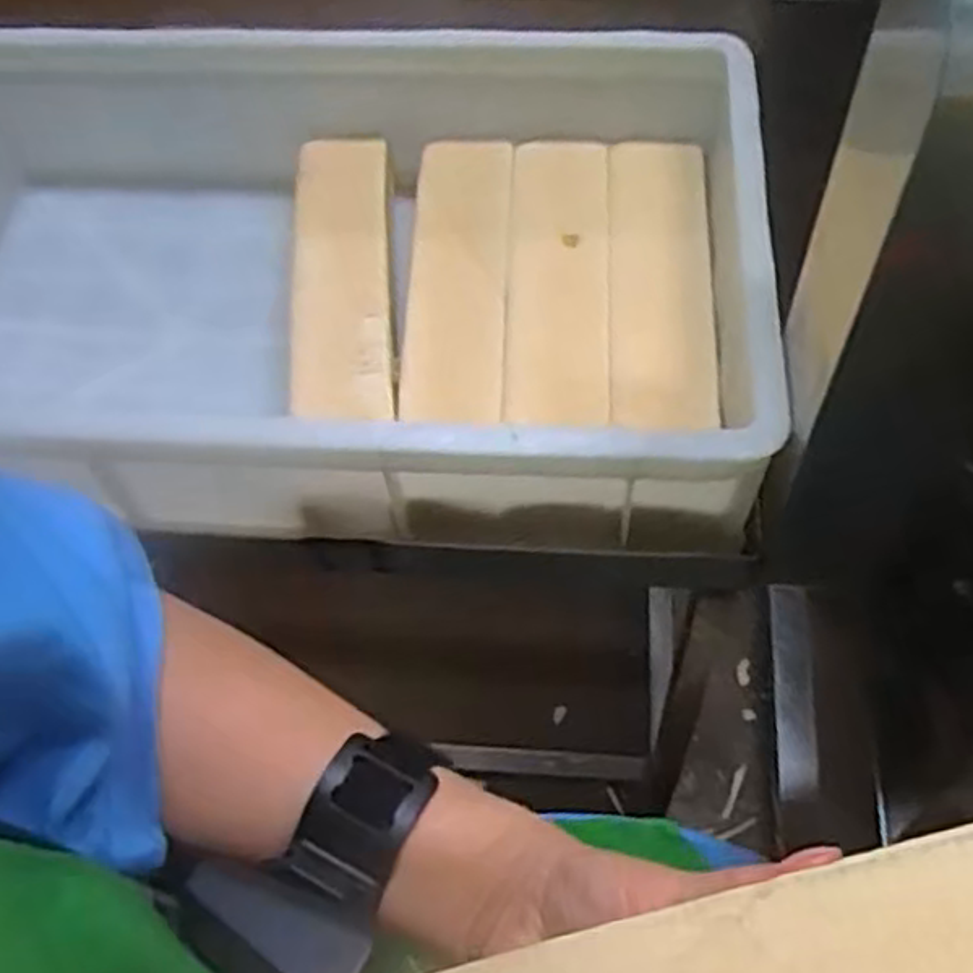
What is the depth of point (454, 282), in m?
0.788
